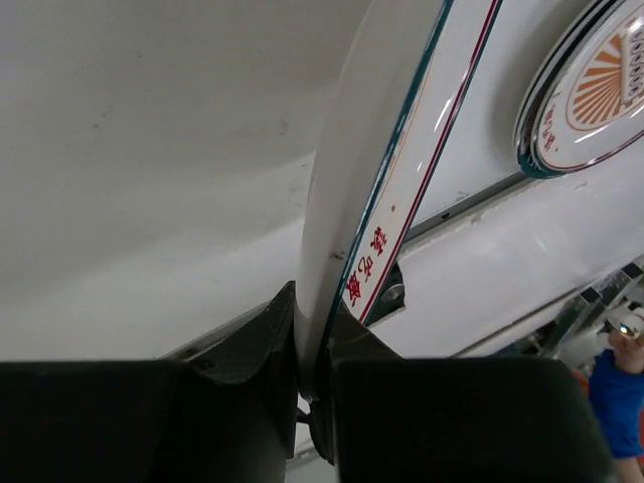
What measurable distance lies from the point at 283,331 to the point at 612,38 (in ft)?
1.010

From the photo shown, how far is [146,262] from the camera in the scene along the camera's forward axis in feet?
0.855

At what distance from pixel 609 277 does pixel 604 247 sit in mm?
222

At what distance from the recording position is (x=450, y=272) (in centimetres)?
46.8

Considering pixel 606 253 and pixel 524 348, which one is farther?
pixel 524 348

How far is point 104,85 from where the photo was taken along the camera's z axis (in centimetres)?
17.4

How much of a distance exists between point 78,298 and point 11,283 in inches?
1.54

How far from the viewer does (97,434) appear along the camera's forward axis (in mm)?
30

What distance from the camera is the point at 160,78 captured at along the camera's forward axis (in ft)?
0.597

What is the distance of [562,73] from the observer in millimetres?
262

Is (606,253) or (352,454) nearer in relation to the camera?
(352,454)

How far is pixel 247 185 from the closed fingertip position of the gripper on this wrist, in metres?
0.122

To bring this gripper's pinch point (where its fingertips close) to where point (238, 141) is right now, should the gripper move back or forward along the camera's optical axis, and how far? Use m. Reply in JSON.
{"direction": "forward", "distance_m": 0.074}

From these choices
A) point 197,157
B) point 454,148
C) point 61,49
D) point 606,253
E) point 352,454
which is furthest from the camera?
point 606,253

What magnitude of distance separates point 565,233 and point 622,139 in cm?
20.4

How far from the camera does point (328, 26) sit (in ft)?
0.644

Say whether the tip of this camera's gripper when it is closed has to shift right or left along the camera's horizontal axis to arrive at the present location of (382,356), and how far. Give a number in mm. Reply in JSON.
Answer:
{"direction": "right", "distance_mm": 17}

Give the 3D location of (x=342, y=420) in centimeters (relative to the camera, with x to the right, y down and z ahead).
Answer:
(0.1, 1.4, 3.1)

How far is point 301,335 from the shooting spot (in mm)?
99

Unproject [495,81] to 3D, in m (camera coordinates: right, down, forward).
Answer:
(0.119, -0.116, 0.271)

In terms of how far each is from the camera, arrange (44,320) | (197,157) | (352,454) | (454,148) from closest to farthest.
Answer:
(352,454) < (197,157) < (44,320) < (454,148)

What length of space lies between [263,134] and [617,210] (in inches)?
21.71

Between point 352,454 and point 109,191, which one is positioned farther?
point 109,191

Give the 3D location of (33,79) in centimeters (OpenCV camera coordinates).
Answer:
(-12.1, -6.9, 16.2)

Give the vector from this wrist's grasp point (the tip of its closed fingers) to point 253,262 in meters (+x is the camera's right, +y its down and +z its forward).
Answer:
(-0.050, -0.005, 0.157)

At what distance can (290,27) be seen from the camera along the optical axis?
189 mm

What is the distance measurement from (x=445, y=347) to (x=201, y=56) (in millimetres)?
642
